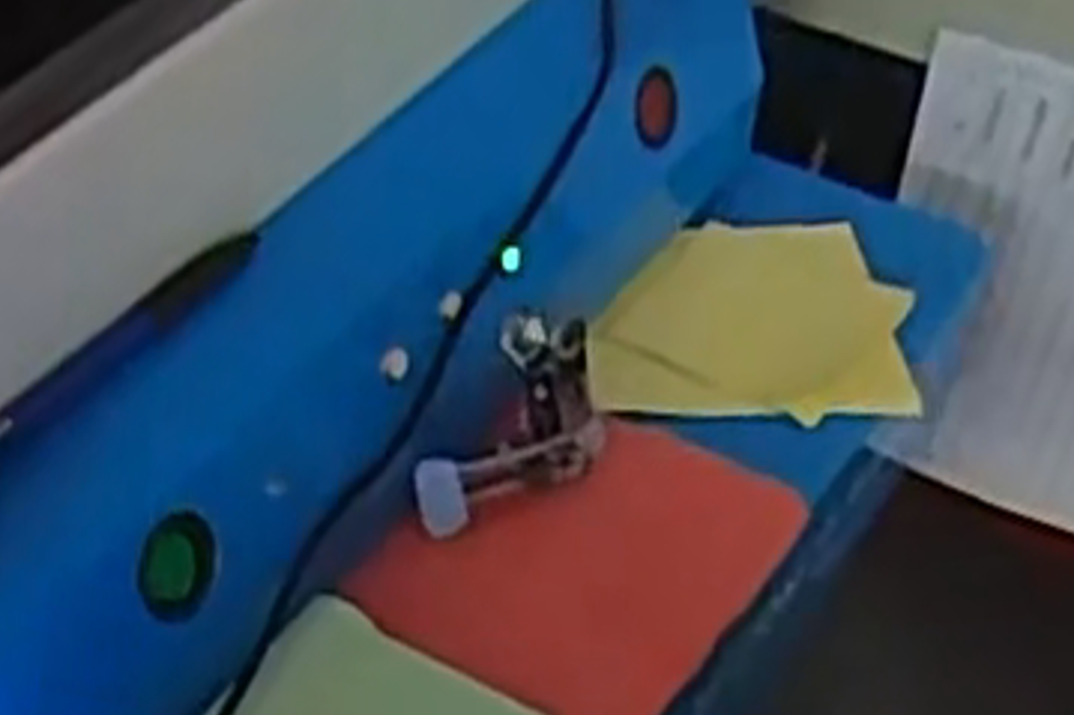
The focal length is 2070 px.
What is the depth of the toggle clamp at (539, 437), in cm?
59.3
